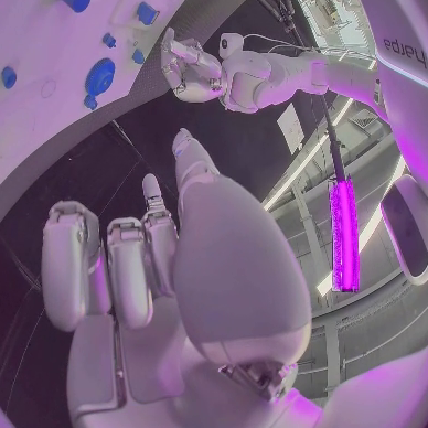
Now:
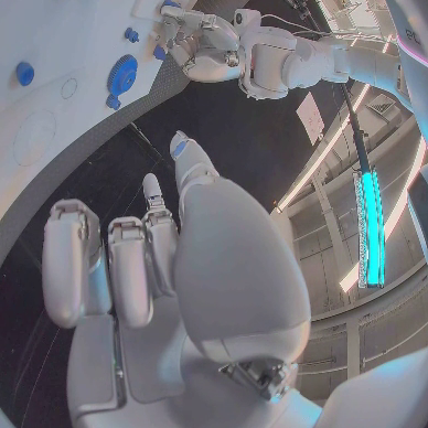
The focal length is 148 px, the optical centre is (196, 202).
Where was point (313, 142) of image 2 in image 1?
[293, 152]
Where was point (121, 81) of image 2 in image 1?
[98, 82]
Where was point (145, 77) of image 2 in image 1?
[123, 79]
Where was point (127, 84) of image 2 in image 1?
[104, 85]
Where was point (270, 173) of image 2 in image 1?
[249, 179]
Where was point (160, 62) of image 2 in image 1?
[139, 66]
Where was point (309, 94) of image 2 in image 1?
[290, 105]
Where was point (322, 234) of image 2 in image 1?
[301, 240]
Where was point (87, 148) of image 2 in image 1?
[65, 144]
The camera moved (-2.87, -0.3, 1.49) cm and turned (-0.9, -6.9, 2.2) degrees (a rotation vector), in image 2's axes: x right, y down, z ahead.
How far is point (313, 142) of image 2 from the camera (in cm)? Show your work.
Same point in image 1: (293, 152)
Lens distortion: too large to triangulate
Depth by eye ≈ 97.9 cm
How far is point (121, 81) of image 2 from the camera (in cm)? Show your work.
Same point in image 1: (98, 82)
Lens distortion: too large to triangulate
Depth by eye ≈ 18.6 cm
